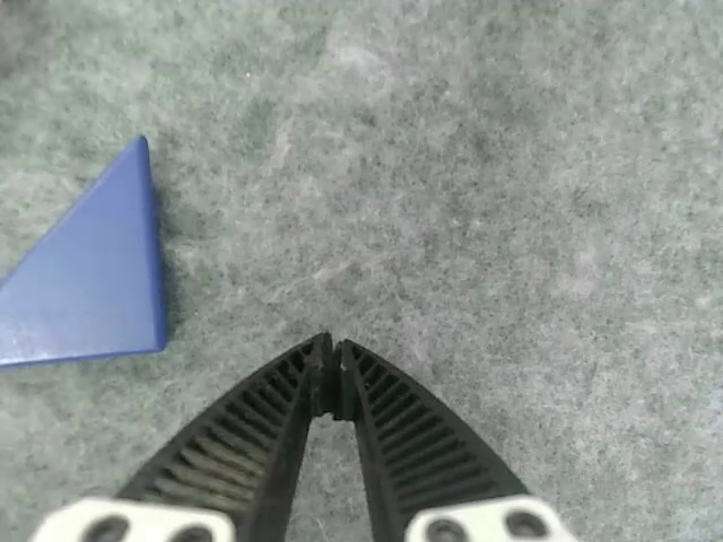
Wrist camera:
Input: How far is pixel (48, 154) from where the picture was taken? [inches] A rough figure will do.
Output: 5
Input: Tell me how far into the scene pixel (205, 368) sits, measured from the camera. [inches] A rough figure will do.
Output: 5
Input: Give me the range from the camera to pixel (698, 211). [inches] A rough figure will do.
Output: 6
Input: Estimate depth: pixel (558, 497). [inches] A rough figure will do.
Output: 6
